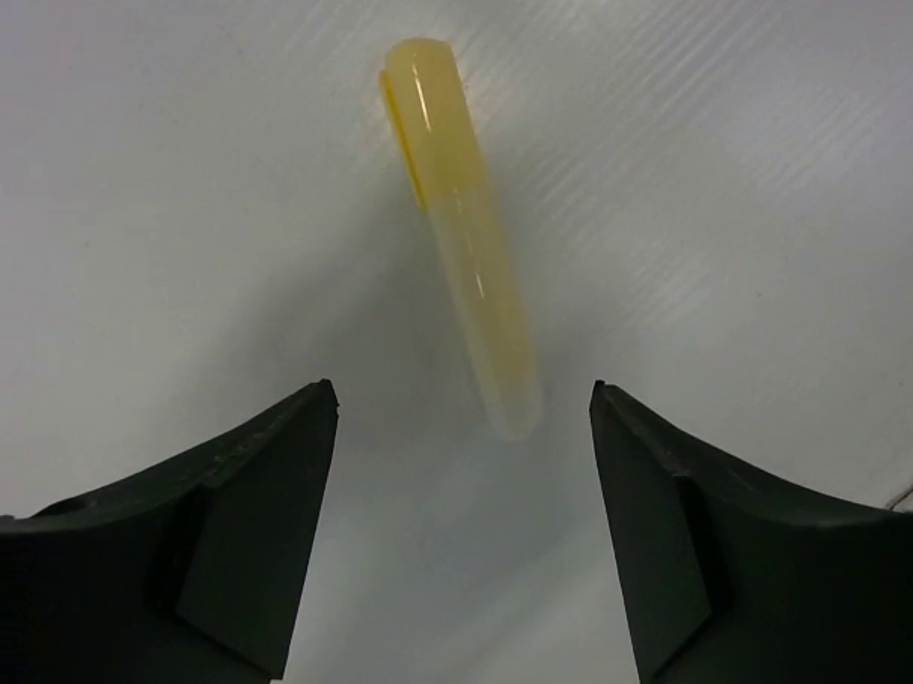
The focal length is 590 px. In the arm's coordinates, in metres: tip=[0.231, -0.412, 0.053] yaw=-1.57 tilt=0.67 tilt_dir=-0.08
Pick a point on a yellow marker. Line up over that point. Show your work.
Yellow marker: pixel (460, 285)
Going straight down, the gripper lands at: (458, 353)
Error right in the image ≈ 0.001 m
Error up in the image ≈ 0.022 m
Image right, in the arm's axes = (cos(yaw), sin(yaw)) = (cos(-1.57), sin(-1.57)) = (0.001, -1.000)
Image up, in the arm's axes = (-sin(yaw), cos(yaw)) = (1.000, 0.001)
Move = error right × image right + error up × image up = 0.001 × (0.001, -1.000) + 0.022 × (1.000, 0.001) = (0.022, -0.001) m
Goal = tip + move = (0.231, -0.412) + (0.022, -0.001) = (0.253, -0.413) m
Distance to move = √(0.022² + (-0.001)²) = 0.022 m
Already lined up (within 0.02 m)? 0.022 ≥ 0.02, so no
